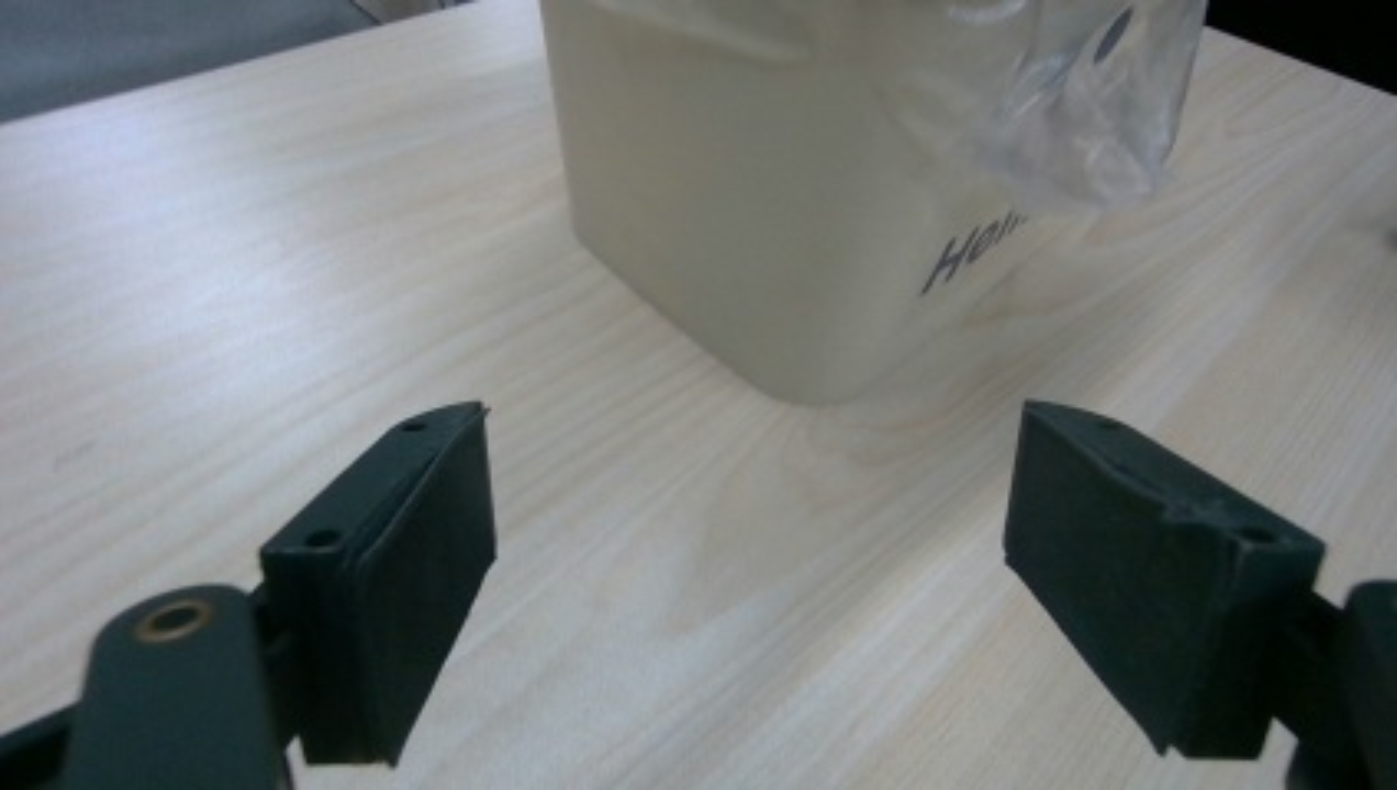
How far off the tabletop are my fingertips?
0.090 meters
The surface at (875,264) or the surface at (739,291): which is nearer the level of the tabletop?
the surface at (739,291)
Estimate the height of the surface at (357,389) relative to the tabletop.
0.000 meters
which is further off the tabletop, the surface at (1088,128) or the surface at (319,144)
the surface at (1088,128)
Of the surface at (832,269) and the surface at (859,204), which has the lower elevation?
the surface at (832,269)
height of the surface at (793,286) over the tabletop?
0.048 meters
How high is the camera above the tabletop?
0.180 meters
